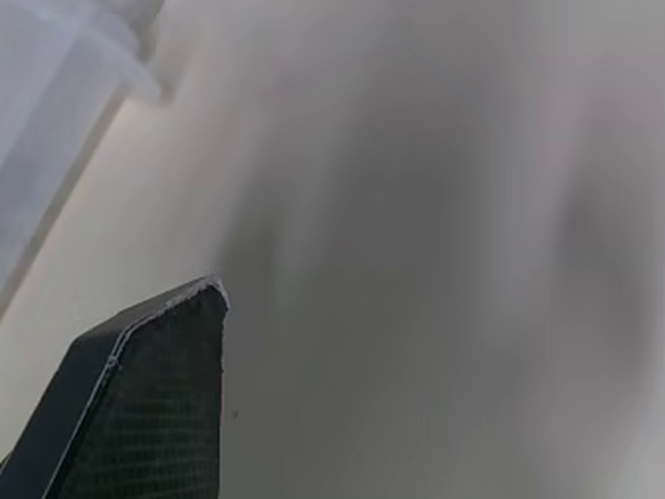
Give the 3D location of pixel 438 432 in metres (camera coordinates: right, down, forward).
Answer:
(0.021, 0.037, 0.156)

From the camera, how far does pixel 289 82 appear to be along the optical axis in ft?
0.64

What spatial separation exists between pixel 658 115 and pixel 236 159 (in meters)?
0.10

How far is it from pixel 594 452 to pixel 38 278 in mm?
124

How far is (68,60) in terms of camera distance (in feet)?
0.60

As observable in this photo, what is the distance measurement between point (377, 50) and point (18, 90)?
84 mm

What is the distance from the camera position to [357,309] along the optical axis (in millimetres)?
170

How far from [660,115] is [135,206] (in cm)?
12.7

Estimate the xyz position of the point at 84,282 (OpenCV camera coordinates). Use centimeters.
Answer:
(-5.4, 0.7, 17.7)

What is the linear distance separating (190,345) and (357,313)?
0.08 m

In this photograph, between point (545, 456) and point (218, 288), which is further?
point (545, 456)

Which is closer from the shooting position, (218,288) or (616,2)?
(218,288)

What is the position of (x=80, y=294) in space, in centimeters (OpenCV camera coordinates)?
(-5.5, 1.0, 17.6)

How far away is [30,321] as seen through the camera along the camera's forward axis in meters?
0.17

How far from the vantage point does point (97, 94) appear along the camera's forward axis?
0.19 m

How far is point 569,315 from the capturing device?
166 millimetres

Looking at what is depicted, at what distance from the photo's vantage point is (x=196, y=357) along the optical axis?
0.306 feet

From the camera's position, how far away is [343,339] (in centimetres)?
16.7

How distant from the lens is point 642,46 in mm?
193

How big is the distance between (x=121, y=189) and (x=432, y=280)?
75mm
